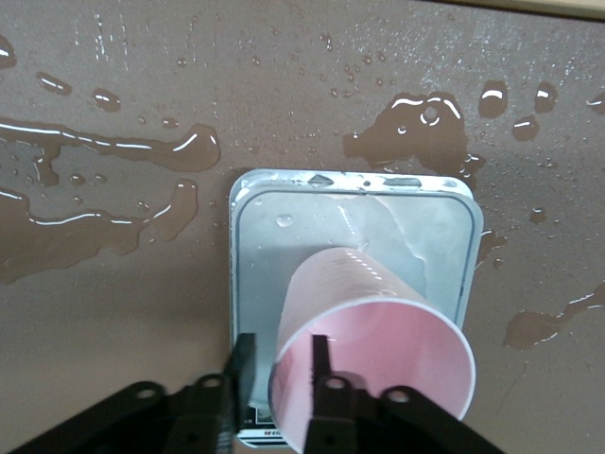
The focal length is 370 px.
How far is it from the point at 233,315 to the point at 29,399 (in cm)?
17.9

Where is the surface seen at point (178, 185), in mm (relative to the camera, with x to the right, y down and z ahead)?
(-79, -28, 226)

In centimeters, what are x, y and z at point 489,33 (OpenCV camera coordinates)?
(10.8, -11.6, 21.4)

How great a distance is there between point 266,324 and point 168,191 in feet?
0.333

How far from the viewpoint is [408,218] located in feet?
0.675

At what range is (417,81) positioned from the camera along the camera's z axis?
21.9 centimetres

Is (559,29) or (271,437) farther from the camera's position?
(271,437)

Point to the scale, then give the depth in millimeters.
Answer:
(273, 235), 202 millimeters

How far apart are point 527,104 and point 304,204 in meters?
0.157

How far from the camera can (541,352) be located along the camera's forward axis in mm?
289

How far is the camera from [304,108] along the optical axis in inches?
8.59

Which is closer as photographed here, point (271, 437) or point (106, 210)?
point (106, 210)

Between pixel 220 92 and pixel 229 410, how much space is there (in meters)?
0.171

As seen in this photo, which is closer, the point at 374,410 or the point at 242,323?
the point at 374,410

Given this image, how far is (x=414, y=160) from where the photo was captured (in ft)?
0.765

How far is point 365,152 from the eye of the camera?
22.9 cm

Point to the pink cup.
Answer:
[387, 365]

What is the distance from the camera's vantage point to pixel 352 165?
0.757 feet

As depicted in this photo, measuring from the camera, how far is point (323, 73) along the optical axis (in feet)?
0.699
